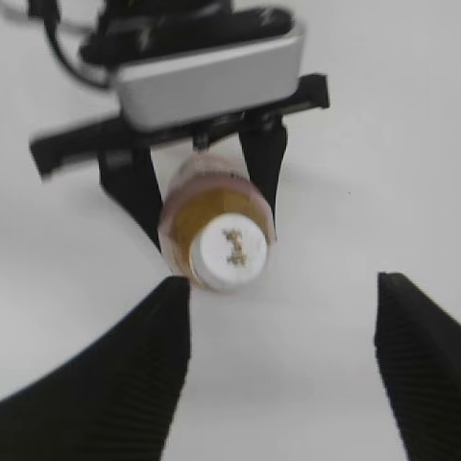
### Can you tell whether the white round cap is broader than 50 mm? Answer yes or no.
no

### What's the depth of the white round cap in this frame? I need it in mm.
about 191 mm

